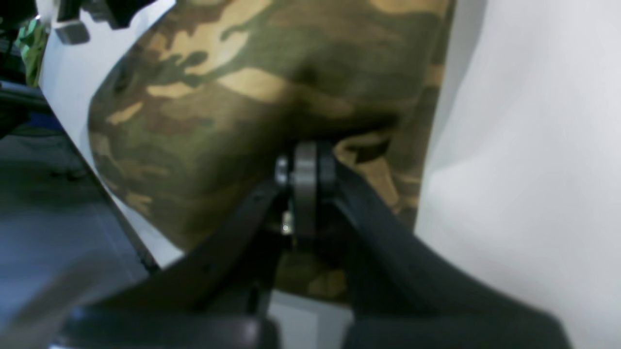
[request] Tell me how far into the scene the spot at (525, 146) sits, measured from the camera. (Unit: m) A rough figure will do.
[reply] about 0.10 meters
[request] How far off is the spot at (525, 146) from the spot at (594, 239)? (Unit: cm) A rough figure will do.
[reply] about 4 centimeters
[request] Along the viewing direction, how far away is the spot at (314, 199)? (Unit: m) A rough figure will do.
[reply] about 0.09 meters
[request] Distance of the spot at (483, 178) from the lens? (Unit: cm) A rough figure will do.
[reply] about 10 centimeters
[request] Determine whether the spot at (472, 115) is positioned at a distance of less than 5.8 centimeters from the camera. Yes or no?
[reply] no
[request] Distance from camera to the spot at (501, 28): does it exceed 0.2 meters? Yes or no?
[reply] no
